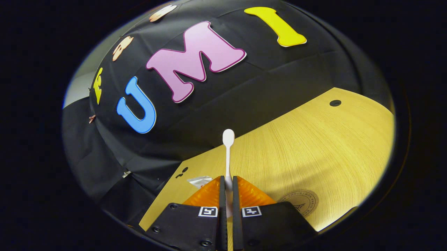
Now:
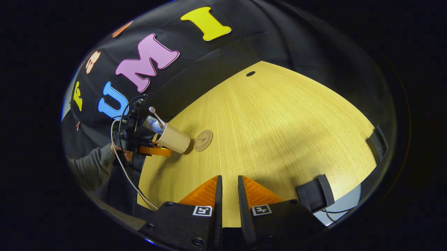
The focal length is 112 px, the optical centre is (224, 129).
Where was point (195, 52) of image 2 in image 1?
[266, 59]
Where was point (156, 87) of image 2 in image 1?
[202, 100]
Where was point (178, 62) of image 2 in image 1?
[242, 67]
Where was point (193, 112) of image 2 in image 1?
[256, 149]
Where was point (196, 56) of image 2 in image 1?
[268, 65]
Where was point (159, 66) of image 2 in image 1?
[213, 67]
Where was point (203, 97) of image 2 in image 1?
[268, 127]
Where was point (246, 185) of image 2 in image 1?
on the gripper
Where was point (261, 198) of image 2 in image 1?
on the gripper
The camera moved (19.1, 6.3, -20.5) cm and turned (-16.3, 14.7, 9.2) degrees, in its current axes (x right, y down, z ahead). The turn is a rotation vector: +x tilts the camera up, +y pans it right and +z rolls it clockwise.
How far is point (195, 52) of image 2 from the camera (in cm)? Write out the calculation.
Same point in image 1: (266, 59)
Lens distortion: too large to triangulate
Estimated depth ≈ 45.9 cm
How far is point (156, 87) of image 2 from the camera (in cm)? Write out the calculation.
Same point in image 1: (202, 100)
Lens distortion: too large to triangulate
Estimated depth ≈ 56.7 cm
